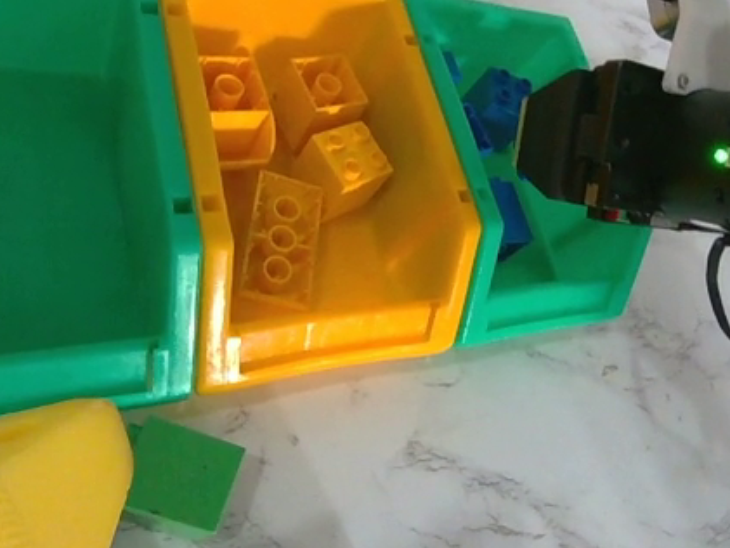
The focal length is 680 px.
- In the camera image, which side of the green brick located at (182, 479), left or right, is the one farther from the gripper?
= left
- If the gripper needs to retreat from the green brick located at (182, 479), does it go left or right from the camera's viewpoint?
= right
